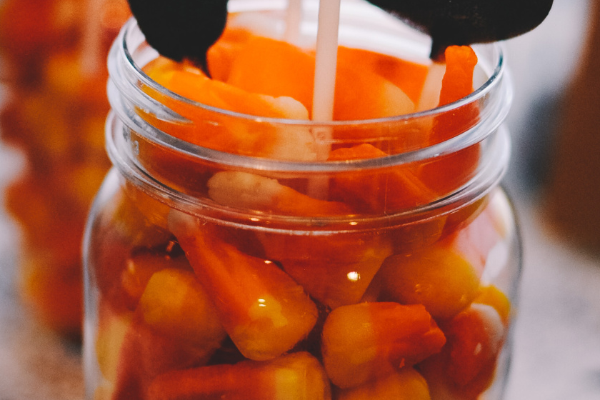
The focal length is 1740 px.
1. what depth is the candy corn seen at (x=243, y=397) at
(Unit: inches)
12.0
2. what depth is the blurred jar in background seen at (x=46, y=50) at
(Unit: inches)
16.7
